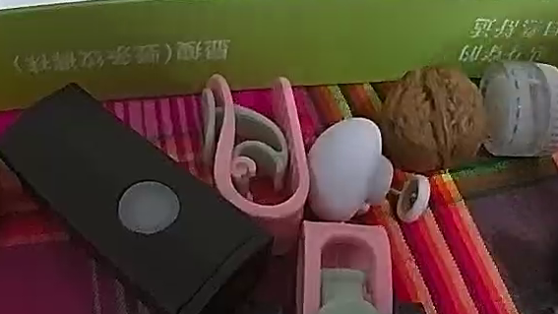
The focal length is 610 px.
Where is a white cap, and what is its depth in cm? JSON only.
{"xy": [527, 109], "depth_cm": 15.7}
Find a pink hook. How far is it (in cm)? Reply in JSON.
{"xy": [255, 155], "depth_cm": 14.5}
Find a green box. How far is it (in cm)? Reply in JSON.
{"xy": [236, 51], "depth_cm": 16.2}
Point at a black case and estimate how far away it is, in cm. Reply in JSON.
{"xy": [127, 204], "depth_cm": 12.0}
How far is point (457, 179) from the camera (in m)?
0.167
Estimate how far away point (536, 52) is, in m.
0.191
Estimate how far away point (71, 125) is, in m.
0.130
